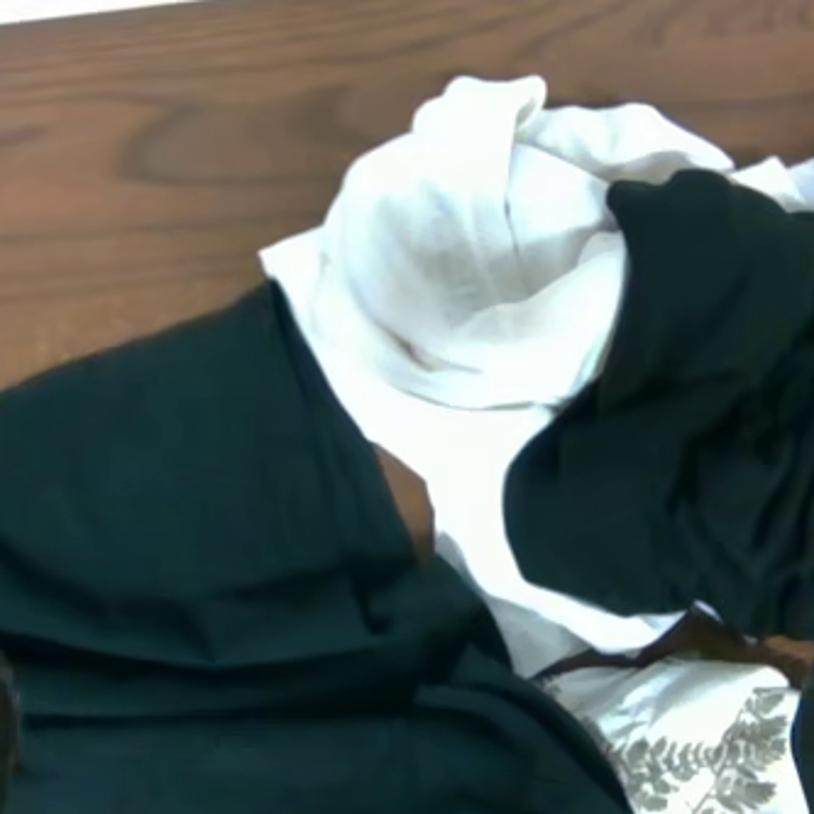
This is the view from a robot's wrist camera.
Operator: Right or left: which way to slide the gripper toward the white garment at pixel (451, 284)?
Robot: Should be right.
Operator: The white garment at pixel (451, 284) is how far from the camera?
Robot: That's 310 mm.
